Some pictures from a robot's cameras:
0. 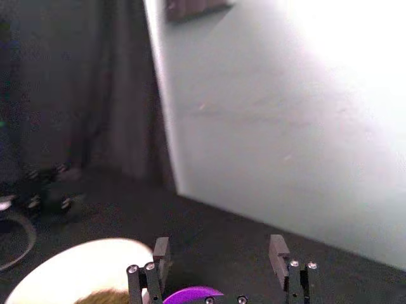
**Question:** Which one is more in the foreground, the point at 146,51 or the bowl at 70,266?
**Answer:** bowl at 70,266

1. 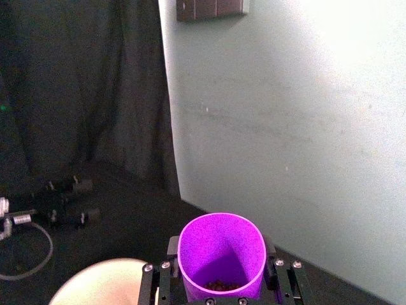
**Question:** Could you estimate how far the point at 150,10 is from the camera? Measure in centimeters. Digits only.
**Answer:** 85.2

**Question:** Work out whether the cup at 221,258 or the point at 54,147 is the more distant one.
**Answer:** point at 54,147

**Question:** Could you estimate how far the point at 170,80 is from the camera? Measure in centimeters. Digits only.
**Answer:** 98.9

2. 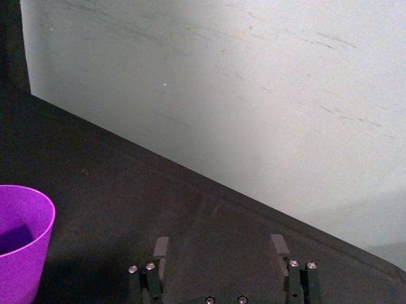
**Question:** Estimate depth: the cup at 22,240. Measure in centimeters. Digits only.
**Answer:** 19.6

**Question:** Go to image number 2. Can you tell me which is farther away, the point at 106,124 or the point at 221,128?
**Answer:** point at 106,124

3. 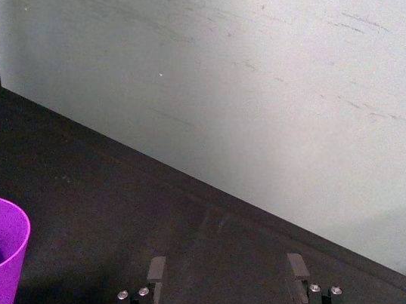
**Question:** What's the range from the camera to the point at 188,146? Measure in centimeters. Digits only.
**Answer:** 74.9

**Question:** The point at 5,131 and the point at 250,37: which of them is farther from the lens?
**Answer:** point at 250,37

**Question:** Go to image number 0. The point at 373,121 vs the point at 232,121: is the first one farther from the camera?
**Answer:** No.

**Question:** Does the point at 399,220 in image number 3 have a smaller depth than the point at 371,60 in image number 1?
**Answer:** No.

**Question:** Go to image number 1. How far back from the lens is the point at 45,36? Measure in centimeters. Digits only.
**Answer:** 71.9

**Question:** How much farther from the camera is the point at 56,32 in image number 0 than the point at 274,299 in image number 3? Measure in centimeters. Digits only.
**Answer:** 45.8

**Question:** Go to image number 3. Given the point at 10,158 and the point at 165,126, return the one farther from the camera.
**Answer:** point at 165,126

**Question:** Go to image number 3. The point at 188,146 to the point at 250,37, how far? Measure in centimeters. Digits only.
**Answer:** 29.3

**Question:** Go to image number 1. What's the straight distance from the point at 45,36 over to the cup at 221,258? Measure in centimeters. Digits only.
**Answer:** 82.9

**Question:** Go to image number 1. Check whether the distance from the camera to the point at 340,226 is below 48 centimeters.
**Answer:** No.

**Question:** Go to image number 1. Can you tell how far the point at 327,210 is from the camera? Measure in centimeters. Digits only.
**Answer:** 69.9

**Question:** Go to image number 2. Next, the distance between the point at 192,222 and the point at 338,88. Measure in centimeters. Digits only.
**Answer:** 47.6

